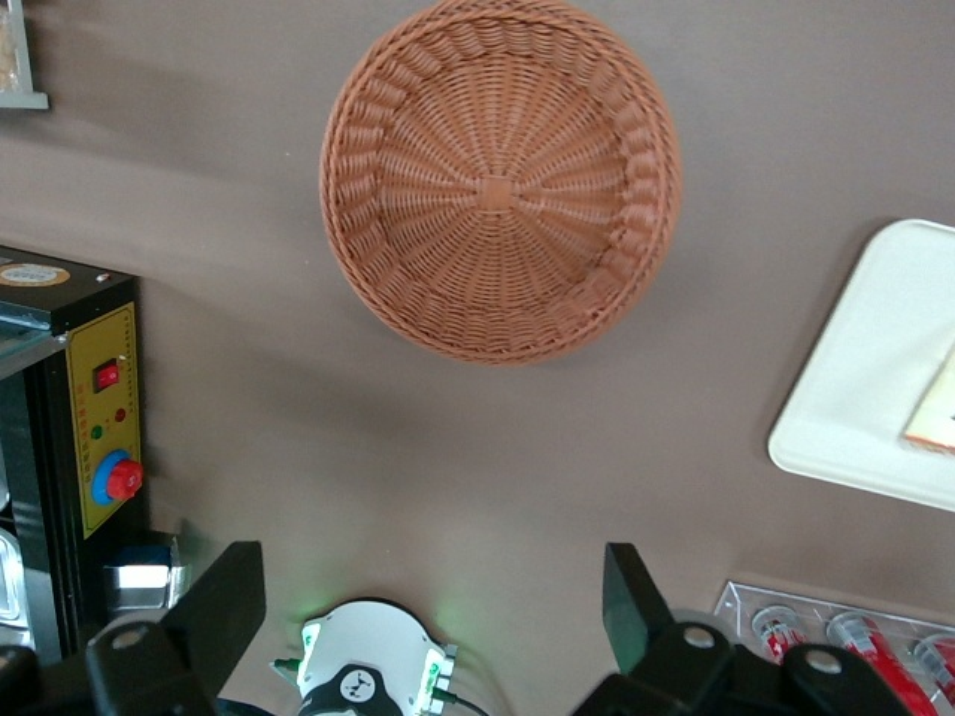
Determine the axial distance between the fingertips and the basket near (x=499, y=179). About 37.6 cm along the axis.
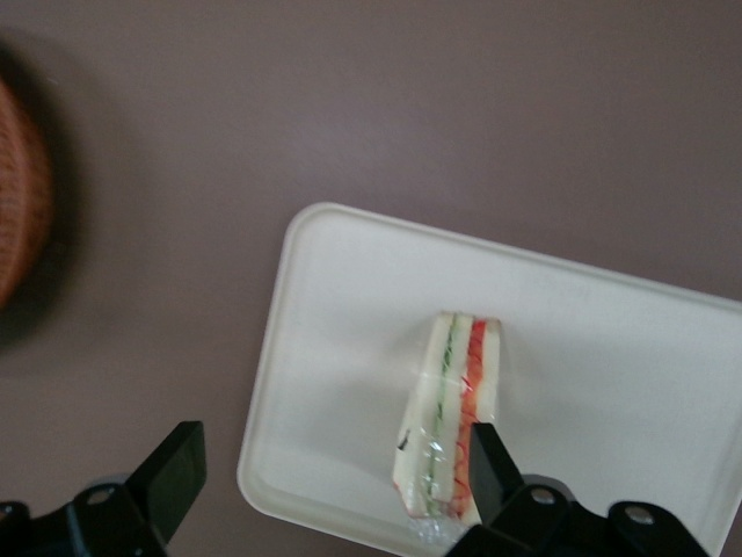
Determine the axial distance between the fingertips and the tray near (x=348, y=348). About 19.5 cm along the axis.
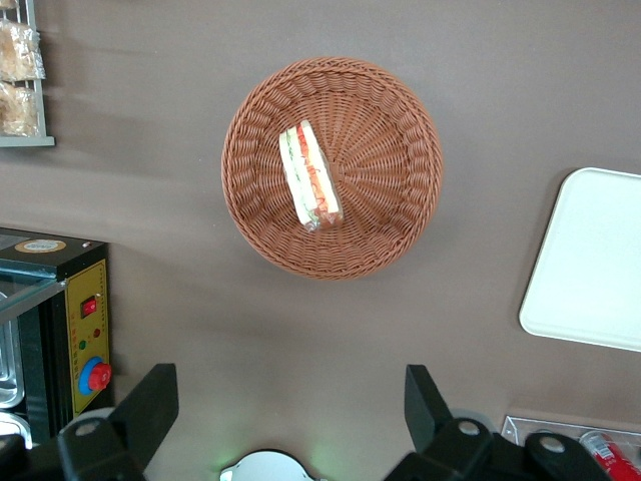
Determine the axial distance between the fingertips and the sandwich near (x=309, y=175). About 33.1 cm along the axis.
